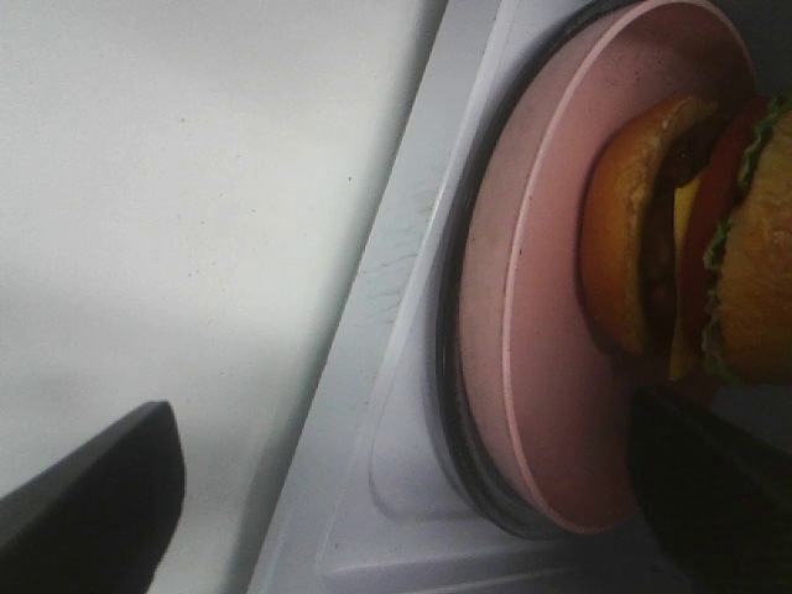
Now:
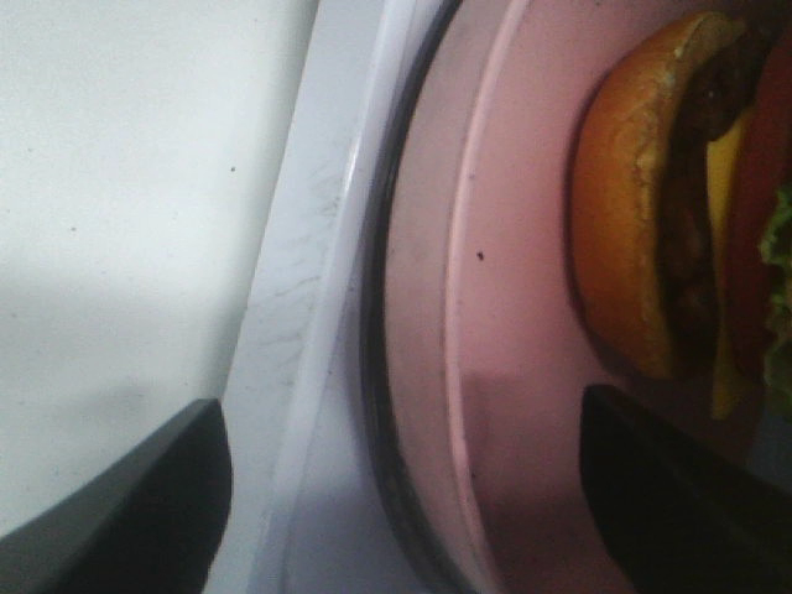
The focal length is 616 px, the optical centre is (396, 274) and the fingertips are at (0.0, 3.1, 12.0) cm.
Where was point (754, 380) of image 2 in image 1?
[696, 349]
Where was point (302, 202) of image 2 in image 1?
[405, 204]
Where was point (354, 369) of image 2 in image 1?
[429, 313]
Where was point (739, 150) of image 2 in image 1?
[696, 194]
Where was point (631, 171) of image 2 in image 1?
[626, 202]
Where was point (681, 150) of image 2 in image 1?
[659, 191]
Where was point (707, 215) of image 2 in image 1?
[672, 236]
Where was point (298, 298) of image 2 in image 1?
[400, 268]
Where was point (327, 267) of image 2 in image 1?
[422, 249]
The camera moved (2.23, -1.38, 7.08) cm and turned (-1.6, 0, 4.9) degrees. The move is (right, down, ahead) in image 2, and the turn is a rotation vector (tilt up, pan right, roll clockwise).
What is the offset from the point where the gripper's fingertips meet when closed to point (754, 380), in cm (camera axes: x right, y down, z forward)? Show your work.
In image 1: (696, 349)
Lens distortion: small
Without the rotation = (696, 349) rotated by (1.6, 0, -4.9) degrees = (700, 306)
Parallax in y = 306 - 380 = -74 px
Pixels from centre = 306 - 274 = 32 px
Depth = (focal length * move down - pixels from centre * move ahead) / parallax = (616 * (-1.38) - 32 * 7.08) / (-74) = (-850.08 - 226.56) / (-74) = -1076.64 / (-74) = 14.5 cm
Right of the camera = (x - centre x) * depth / focal length = (754 - 396) * 14.5 / 616 = 8.4 cm
Down from the camera = (y - centre y) * depth / focal length = (380 - 274) * 14.5 / 616 = 2.5 cm
From the fingertips = (right, down, depth) - fingertips = (8.4, 2.5, 14.5) - (0.0, 3.1, 12.0) = (8.4, -0.6, 2.5) cm
Between the fingers? no
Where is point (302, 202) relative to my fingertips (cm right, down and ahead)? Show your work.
In image 1: (405, 204)
Lens distortion: small
Without the rotation = (405, 204) rotated by (1.6, 0, -4.9) degrees = (398, 186)
Parallax in x = 398 - 302 = 96 px
Pixels from centre = 398 - 396 = 2 px
Depth = (focal length * move right - pixels from centre * move ahead) / parallax = (616 * 2.23 - 2 * 7.08) / 96 = (1373.68 - 14.16) / 96 = 1359.52 / 96 = 14.2 cm
Right of the camera = (x - centre x) * depth / focal length = (302 - 396) * 14.2 / 616 = -2.2 cm
Down from the camera = (y - centre y) * depth / focal length = (202 - 274) * 14.2 / 616 = -1.7 cm
From the fingertips = (right, down, depth) - fingertips = (-2.2, -1.7, 14.2) - (0.0, 3.1, 12.0) = (-2.2, -4.8, 2.2) cm
Between the fingers? no
